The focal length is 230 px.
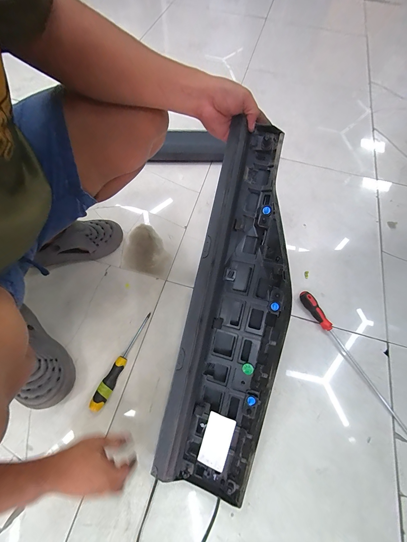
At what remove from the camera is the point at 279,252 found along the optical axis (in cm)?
41.9

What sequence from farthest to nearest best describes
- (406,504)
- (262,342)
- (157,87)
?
(406,504) > (262,342) > (157,87)

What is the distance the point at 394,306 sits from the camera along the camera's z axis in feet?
2.135

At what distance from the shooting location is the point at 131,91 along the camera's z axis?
35.4 centimetres

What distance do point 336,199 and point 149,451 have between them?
0.890 m

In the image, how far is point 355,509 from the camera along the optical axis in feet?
1.504

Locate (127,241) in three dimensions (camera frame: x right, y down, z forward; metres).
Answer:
(-0.230, -0.089, 0.706)

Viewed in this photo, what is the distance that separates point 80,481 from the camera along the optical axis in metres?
0.340

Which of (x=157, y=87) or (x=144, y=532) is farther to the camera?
(x=144, y=532)

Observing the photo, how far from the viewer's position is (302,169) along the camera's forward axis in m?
0.878

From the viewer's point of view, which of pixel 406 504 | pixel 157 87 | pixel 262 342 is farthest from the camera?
pixel 406 504

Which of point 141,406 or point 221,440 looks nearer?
point 221,440

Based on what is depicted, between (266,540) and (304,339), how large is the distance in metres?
0.394

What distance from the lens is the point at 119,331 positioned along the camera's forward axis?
23.02 inches

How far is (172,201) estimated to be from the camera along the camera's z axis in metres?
0.773

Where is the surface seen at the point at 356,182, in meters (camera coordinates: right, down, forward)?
(0.557, -0.322, 0.843)

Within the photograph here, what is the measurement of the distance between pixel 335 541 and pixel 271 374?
35.8cm

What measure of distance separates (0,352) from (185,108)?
0.409m

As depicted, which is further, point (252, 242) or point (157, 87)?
point (252, 242)

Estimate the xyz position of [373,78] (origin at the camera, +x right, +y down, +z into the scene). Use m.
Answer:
(0.954, -1.083, 1.300)

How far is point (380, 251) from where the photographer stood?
72.3 centimetres

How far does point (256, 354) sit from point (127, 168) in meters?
0.422

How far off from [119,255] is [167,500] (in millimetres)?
572
